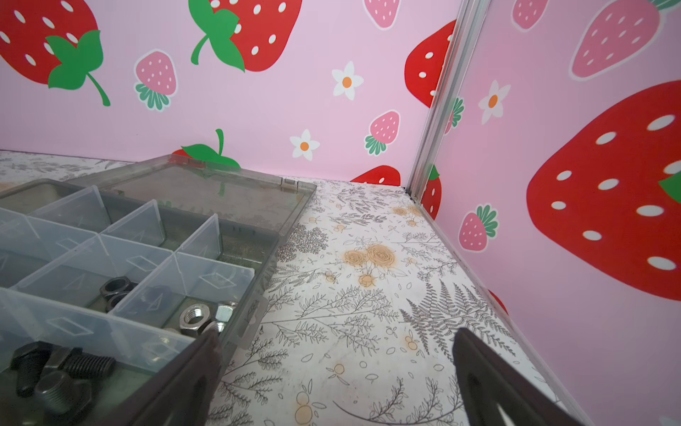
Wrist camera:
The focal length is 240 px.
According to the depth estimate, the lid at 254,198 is 16 inches from the camera.
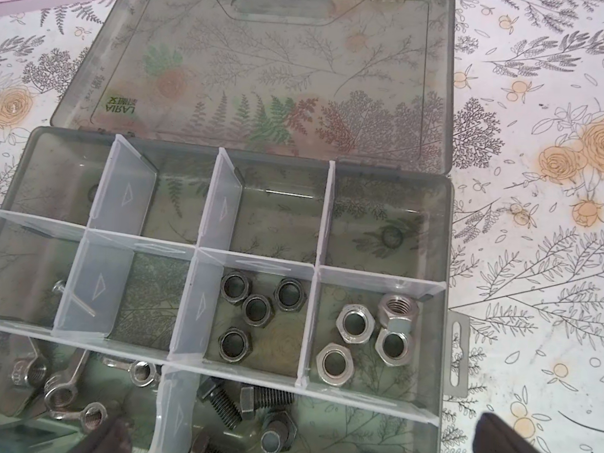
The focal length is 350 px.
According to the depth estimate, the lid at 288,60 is 12 inches from the camera.
